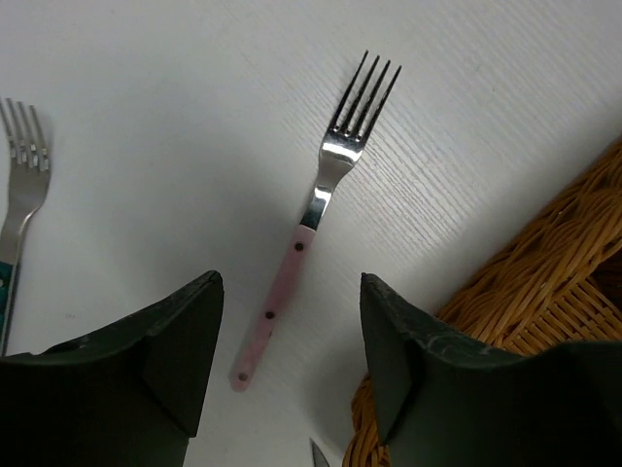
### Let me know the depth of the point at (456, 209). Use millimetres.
232mm

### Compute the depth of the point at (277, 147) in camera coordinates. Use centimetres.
22.8cm

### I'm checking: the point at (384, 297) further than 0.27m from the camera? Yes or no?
No

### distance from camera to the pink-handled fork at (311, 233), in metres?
0.233m

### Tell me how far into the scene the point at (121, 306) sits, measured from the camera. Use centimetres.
24.3cm

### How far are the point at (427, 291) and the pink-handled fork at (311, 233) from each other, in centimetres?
8.2cm

